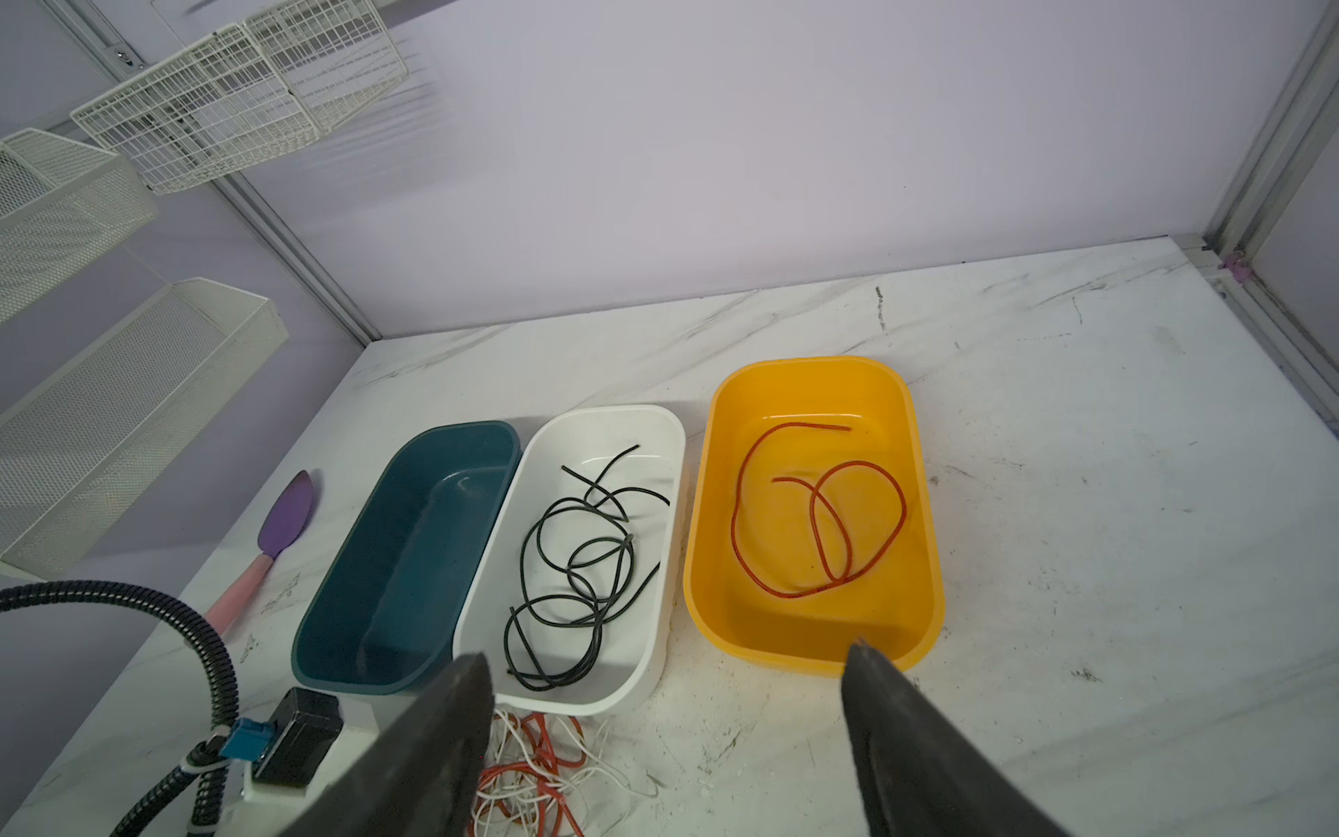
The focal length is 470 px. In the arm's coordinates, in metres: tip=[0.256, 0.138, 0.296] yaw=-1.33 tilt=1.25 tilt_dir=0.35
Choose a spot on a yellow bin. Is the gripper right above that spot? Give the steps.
Yellow bin: at (881, 602)
Spot straight below the gripper: (799, 817)
Error right in the picture ~ 0.083 m
Error up in the picture ~ 0.110 m
Picture right, in the arm's axes = (cos(yaw), sin(yaw)) = (cos(-1.33), sin(-1.33)) = (0.238, -0.971)
Picture up, in the arm's axes = (-sin(yaw), cos(yaw)) = (0.971, 0.238)
Move = error right * picture right + error up * picture up = 0.083 * (0.238, -0.971) + 0.110 * (0.971, 0.238) = (0.127, -0.054) m
New position = tip + move = (0.256, 0.138) + (0.127, -0.054) = (0.383, 0.084) m
Length of the move = sqrt(0.127**2 + (-0.054)**2) = 0.138 m
Lined up (within 0.02 m)? 0.138 >= 0.02, so no
